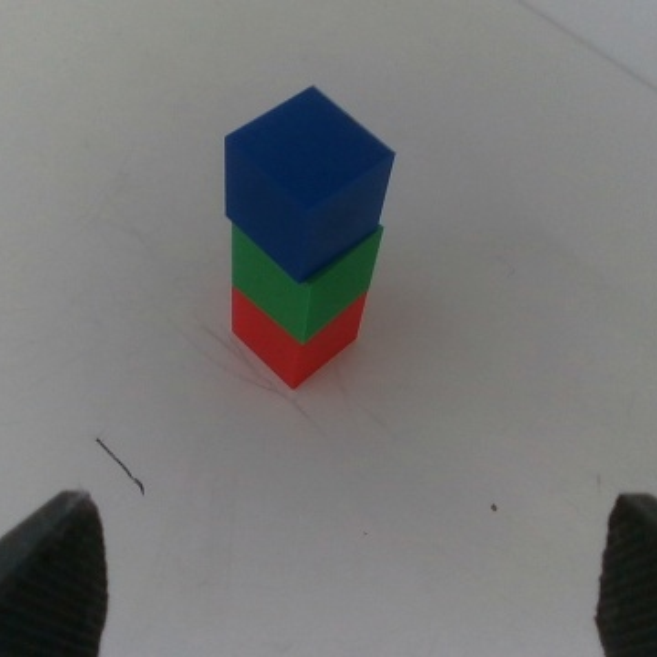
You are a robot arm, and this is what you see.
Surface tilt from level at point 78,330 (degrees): 0
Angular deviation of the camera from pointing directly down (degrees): 31
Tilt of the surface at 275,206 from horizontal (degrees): 90
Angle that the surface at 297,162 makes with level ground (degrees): 2
